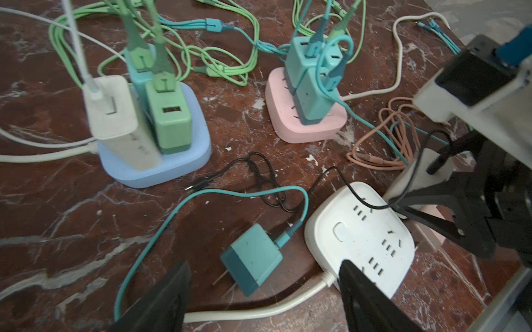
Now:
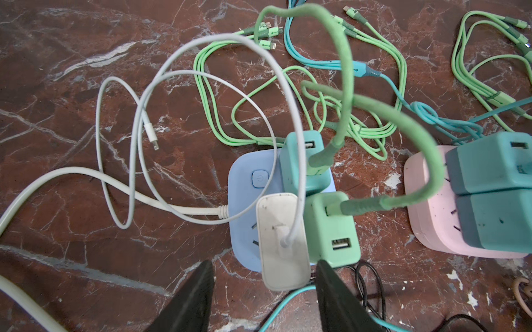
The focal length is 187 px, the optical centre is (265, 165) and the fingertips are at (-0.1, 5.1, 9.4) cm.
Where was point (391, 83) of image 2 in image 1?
[245, 34]
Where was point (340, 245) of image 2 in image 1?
[171, 111]
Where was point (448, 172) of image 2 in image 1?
[286, 83]
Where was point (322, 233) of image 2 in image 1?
[152, 103]
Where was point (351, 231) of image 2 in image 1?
[181, 102]
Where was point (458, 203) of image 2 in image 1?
[294, 100]
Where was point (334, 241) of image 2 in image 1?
[165, 108]
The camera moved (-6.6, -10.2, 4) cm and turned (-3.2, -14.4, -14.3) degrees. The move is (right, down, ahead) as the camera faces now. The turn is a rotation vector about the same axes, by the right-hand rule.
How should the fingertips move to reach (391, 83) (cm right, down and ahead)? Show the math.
Match in image 1: (245, 34)
Lens distortion: small, but non-square pixels can throw off triangulation
Depth: about 22.4 cm
Right of the camera: about 15.2 cm
Down from the camera: about -9.2 cm
From the fingertips = (right, down, depth) - fingertips = (15.2, -9.2, 22.4) - (-0.1, 5.1, 9.4) = (15.3, -14.3, 13.0) cm
Would the fingertips close on that exact spot? no
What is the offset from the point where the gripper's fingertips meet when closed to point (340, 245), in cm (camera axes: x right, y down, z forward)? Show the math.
Match in image 1: (171, 111)
Lens distortion: small
With the camera's turn undone = (171, 111) rotated by (3.2, 14.4, 14.3) degrees = (239, 89)
Disparity in y = 89 - 245 = -156 px
Pixels from centre = 89 - 165 = -76 px
Depth = (focal length * move down - pixels from centre * move ahead) / disparity = (187 * (-10.2) - (-76) * 4) / (-156) = (-1907.4 - (-304)) / (-156) = -1603.4 / (-156) = 10.3 cm
Right of the camera: about 4.2 cm
Down from the camera: about 4.1 cm
From the fingertips = (right, down, depth) - fingertips = (4.2, 4.1, 10.3) - (-0.1, 5.1, 9.4) = (4.3, -1.0, 0.9) cm
Would the fingertips close on that exact spot? maybe
